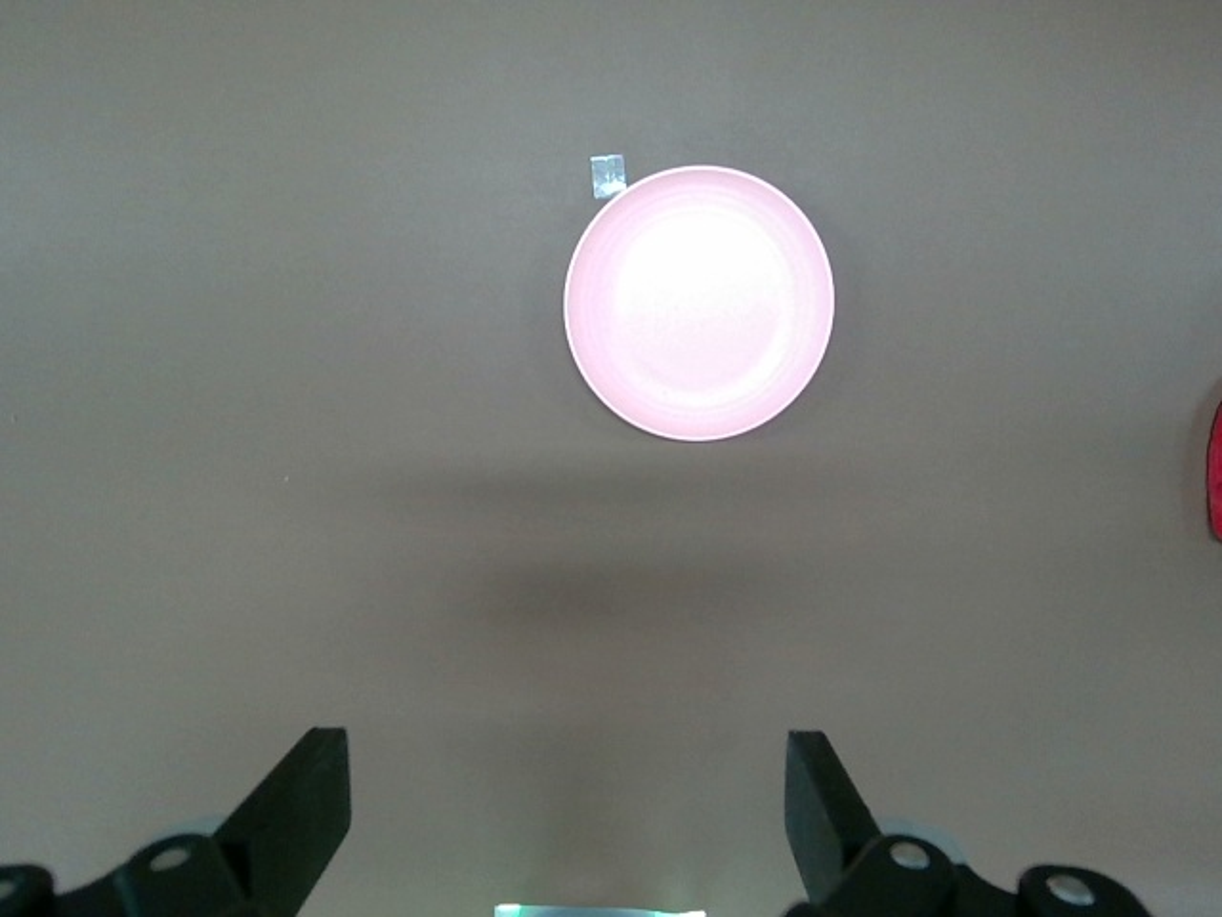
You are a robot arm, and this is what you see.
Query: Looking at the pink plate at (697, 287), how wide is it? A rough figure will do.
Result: Approximately 8 inches
